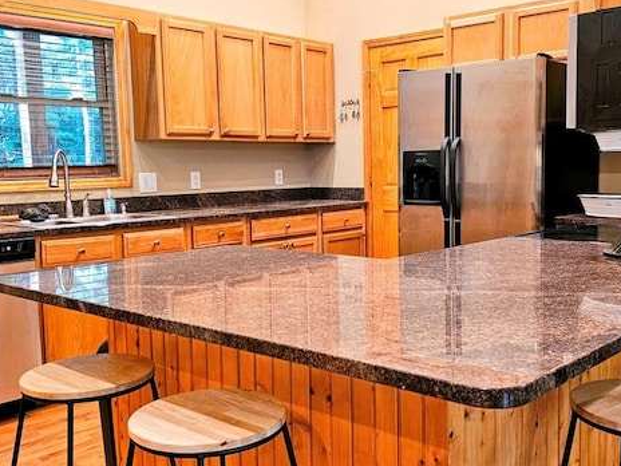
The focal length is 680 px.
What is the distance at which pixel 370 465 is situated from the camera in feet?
5.01

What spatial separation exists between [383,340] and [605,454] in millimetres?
1160

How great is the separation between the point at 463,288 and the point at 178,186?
322 cm

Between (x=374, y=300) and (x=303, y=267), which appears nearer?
(x=374, y=300)

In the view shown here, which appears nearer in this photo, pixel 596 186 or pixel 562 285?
pixel 562 285

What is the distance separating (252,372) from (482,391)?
927mm

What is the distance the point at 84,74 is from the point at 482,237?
8.37 feet

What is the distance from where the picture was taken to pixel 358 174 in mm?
5276

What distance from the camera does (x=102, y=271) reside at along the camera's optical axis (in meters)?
2.11

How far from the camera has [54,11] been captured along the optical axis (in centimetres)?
383

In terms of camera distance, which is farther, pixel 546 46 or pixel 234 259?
pixel 546 46

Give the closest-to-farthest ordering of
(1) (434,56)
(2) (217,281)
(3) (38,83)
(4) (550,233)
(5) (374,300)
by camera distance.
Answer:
(5) (374,300)
(2) (217,281)
(4) (550,233)
(3) (38,83)
(1) (434,56)

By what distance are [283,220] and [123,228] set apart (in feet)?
4.03

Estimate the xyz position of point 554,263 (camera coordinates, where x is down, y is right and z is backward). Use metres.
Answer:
(0.09, 0.73, -2.06)

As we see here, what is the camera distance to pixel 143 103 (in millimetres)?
4235

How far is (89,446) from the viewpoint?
2892 mm

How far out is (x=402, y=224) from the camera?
4.19 metres

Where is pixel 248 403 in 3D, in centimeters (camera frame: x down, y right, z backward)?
(38, -14, -152)

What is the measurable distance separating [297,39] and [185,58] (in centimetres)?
108

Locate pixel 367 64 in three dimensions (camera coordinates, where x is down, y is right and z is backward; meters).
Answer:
(-1.26, 0.43, -5.11)

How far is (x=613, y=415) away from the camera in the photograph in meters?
1.43

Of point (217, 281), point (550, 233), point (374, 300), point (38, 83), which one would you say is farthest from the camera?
point (38, 83)

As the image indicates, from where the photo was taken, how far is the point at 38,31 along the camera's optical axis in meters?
3.83
